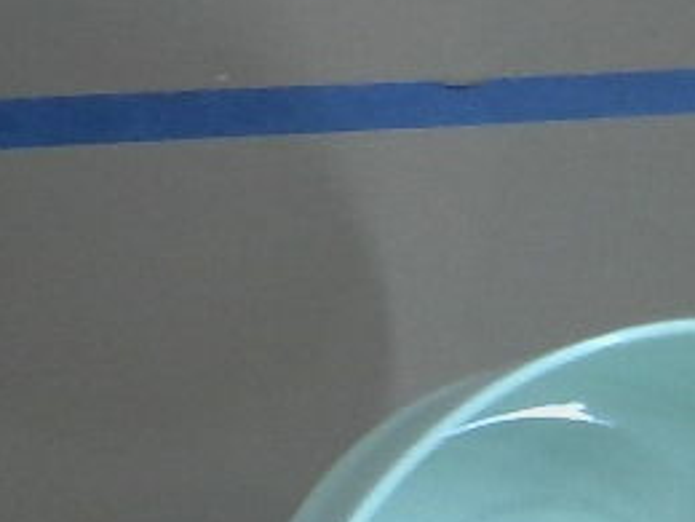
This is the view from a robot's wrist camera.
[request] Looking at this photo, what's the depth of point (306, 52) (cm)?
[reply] 26.9cm
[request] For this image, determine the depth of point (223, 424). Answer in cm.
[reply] 27.2cm
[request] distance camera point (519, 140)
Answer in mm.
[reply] 291mm
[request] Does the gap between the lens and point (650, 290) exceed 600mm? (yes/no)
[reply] No
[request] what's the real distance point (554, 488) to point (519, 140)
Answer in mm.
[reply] 89mm
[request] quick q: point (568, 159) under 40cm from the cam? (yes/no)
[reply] Yes
